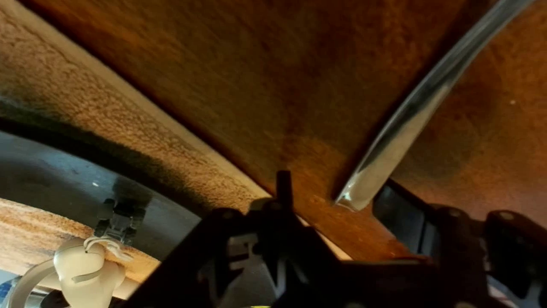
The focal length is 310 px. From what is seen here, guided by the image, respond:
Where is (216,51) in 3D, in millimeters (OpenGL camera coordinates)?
(-22, 38, -116)

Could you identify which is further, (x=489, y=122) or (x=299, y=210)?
(x=299, y=210)

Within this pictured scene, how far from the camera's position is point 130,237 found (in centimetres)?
21.1

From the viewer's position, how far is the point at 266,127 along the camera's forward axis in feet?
0.477

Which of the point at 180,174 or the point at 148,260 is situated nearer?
the point at 180,174

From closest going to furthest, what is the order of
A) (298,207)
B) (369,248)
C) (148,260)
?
(298,207) → (369,248) → (148,260)

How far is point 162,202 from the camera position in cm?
19.0

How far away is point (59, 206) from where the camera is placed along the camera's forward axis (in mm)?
207

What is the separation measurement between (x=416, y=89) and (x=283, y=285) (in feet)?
0.276

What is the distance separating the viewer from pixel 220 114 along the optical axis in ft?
0.470

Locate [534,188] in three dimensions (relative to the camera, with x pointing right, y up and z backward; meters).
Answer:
(0.124, -0.016, -0.151)

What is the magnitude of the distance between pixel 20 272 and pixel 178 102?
587 mm

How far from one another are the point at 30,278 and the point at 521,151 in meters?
0.457

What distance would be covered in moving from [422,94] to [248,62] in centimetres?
6.6

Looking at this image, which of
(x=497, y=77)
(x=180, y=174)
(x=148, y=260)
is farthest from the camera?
(x=148, y=260)

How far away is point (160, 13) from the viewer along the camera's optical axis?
107mm

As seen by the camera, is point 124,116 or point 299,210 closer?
point 124,116

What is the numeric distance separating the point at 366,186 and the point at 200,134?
8.9 cm

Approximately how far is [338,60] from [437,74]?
0.112 ft

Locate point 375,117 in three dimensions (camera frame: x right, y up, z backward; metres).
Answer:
(0.041, 0.016, -0.130)

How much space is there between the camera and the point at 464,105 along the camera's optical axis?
118 millimetres

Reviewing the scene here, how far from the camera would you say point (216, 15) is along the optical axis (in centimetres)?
10.5

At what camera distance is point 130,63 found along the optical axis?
12.7 centimetres
